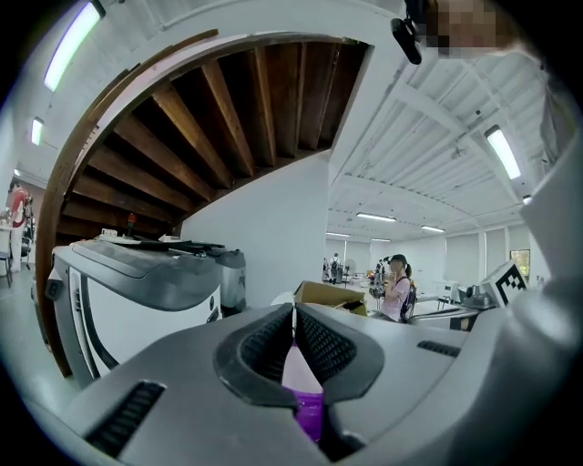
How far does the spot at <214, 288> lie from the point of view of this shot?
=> 1.6 ft
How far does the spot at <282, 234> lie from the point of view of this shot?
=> 4.8 ft
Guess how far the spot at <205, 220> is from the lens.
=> 4.6 ft
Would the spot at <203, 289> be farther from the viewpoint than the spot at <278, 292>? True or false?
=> false
